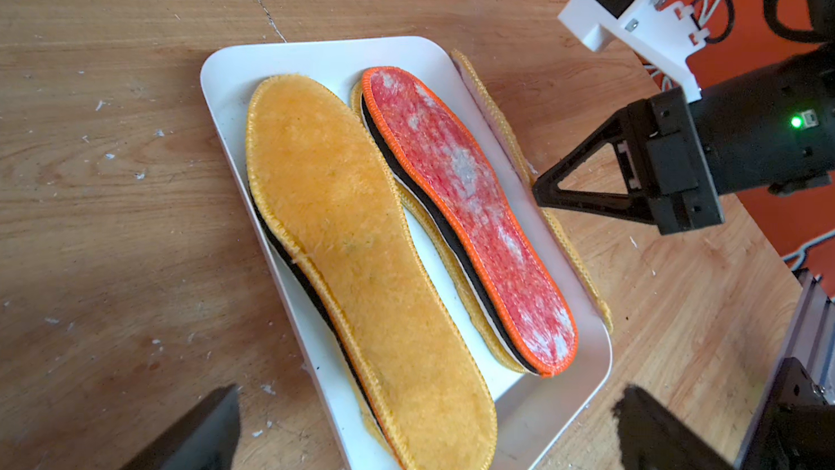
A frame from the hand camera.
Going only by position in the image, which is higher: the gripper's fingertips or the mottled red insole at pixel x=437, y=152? The mottled red insole at pixel x=437, y=152
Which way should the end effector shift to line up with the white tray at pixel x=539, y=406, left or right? Right
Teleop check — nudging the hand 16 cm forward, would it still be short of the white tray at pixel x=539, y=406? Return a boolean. False
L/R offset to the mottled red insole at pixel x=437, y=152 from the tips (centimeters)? Right by 1 cm
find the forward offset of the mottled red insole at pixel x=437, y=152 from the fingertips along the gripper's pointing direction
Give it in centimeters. 20 cm
